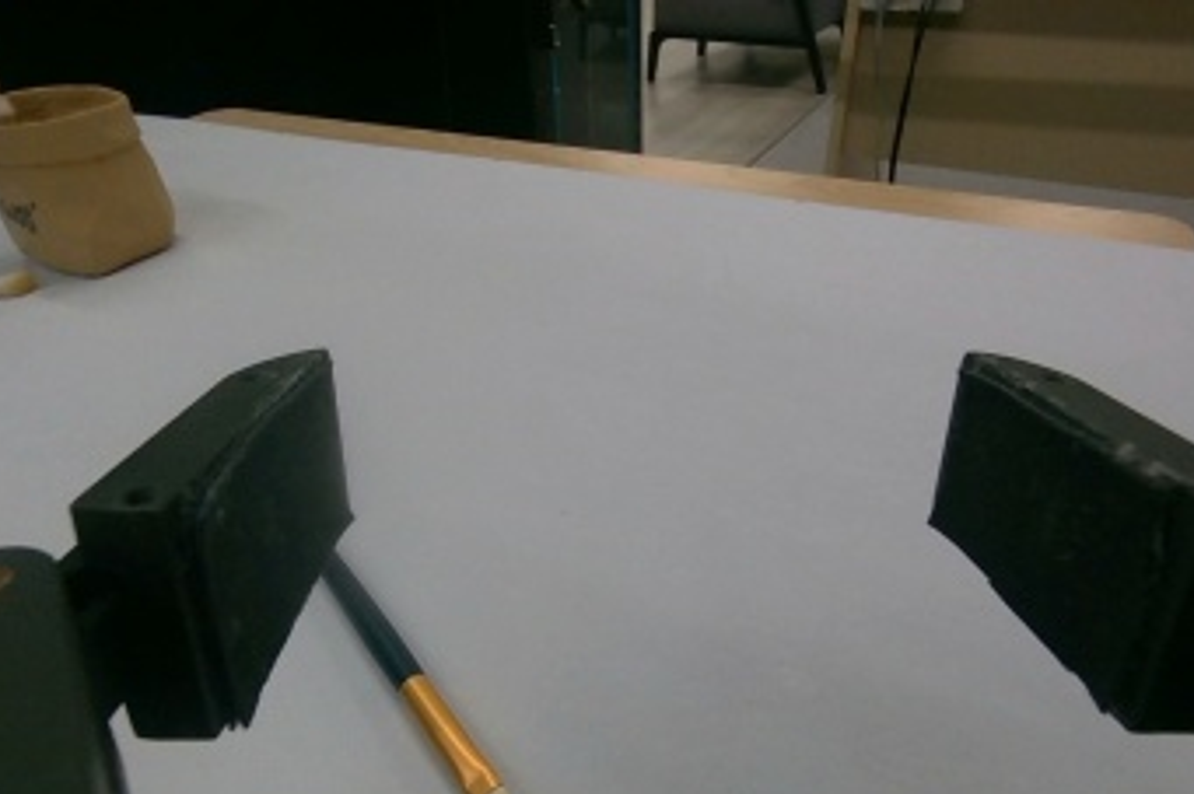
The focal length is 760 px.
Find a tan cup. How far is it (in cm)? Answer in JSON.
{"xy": [78, 194], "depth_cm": 36.4}
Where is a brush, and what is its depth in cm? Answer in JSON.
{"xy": [474, 774], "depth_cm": 16.0}
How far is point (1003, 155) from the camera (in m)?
1.413
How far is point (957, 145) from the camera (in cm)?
143.8
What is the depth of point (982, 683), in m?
0.177
